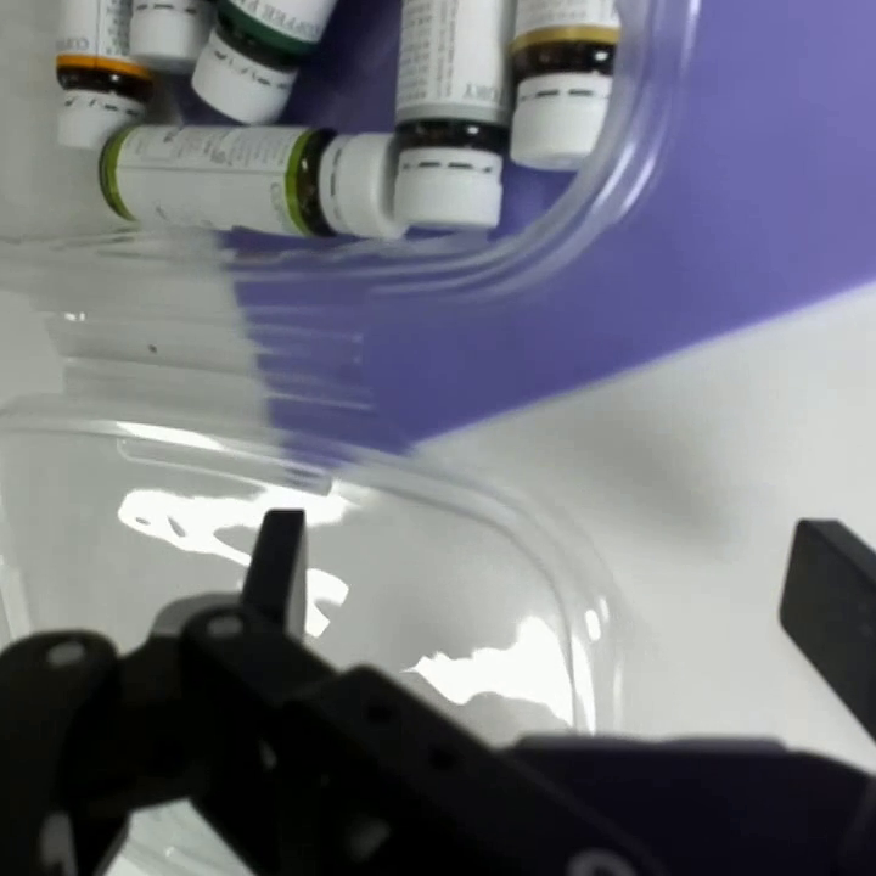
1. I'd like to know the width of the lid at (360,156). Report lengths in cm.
1.7 cm
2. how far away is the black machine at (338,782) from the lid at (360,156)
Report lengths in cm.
13.6 cm
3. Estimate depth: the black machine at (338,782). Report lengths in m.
0.088 m
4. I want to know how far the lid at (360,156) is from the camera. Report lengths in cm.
18.7 cm
